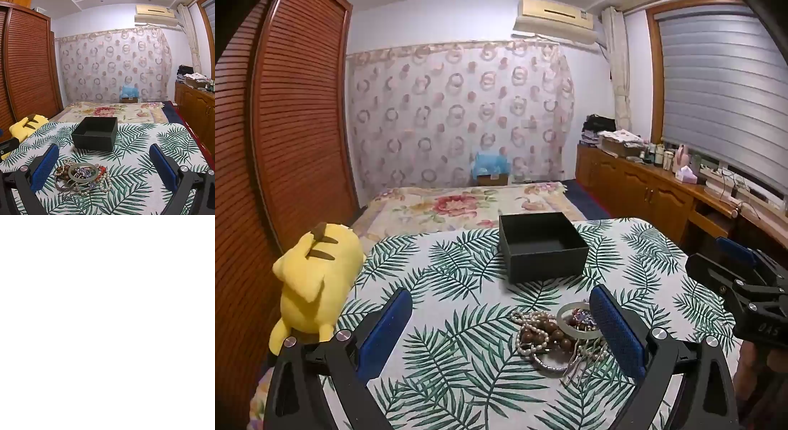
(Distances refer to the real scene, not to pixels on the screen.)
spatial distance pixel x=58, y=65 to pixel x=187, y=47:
2.833 metres.
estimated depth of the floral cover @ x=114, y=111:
1.347 metres.
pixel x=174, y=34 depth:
1.621 metres.
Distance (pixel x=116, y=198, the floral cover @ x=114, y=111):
1.183 metres.
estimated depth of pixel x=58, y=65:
2.185 metres.
